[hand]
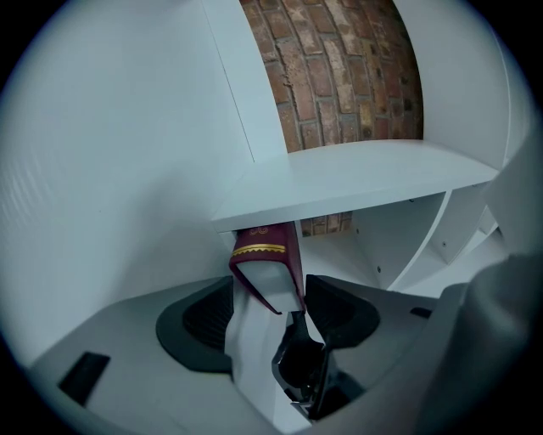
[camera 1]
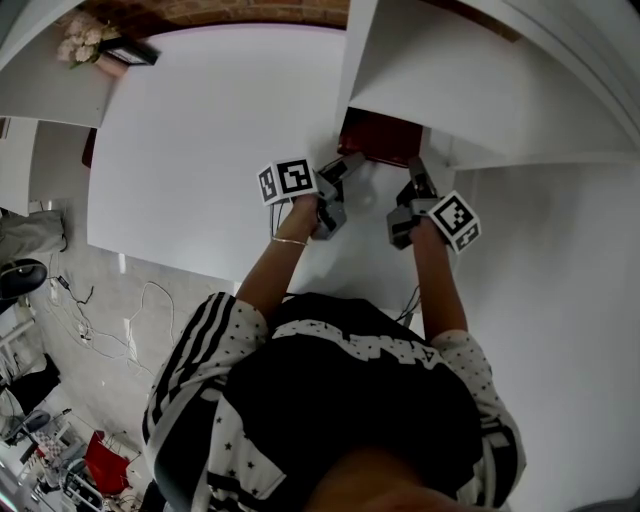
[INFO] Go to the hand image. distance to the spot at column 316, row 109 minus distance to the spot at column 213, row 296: 0.20 m
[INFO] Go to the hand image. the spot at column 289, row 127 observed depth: 0.30 m
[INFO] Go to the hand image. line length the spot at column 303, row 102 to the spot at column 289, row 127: 0.08 m
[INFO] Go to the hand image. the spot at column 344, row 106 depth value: 0.25 m
